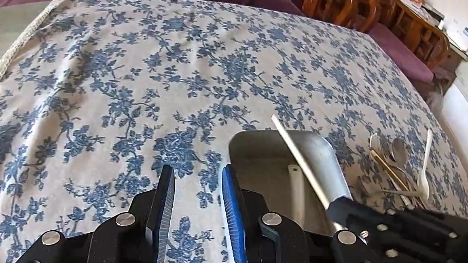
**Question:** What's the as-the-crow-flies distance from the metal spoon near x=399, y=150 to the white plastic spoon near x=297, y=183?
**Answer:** 23.6 cm

